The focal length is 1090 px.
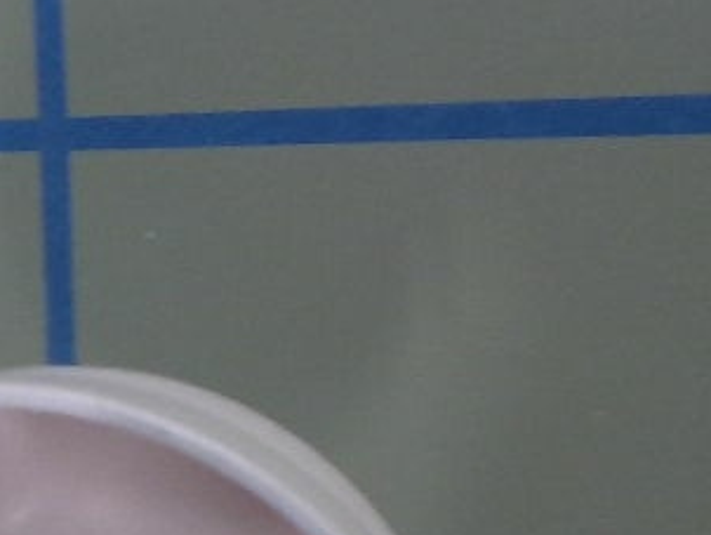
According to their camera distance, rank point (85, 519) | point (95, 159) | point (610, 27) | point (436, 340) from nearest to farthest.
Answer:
point (85, 519) < point (610, 27) < point (436, 340) < point (95, 159)

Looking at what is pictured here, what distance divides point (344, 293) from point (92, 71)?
9.9 cm

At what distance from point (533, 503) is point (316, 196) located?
0.10 metres

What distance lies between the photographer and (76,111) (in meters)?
0.32

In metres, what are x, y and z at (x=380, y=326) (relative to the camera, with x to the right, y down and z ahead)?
(0.007, 0.016, 0.293)

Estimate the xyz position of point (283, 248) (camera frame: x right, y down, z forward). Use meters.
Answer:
(-0.020, -0.005, 0.300)

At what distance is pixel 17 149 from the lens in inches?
12.76

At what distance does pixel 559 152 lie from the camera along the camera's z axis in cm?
27.3

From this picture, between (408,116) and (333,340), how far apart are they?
6.4 centimetres

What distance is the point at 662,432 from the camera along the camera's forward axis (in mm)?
271

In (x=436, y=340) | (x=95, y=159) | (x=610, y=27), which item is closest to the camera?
(x=610, y=27)

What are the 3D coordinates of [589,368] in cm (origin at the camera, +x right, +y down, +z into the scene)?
(5.9, 2.5, 27.6)

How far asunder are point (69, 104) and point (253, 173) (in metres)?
0.06

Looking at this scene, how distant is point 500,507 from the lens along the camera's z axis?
0.941 ft

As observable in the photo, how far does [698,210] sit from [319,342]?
106 millimetres

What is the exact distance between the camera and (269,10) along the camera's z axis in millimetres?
294

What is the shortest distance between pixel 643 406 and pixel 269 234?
0.11 meters

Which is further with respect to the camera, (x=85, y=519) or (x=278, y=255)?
(x=278, y=255)

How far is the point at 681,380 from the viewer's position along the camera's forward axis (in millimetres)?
269

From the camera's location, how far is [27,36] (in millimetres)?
320

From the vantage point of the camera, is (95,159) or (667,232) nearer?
(667,232)

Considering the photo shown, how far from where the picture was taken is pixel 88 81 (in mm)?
315

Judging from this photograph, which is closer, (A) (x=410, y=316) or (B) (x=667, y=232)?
(B) (x=667, y=232)
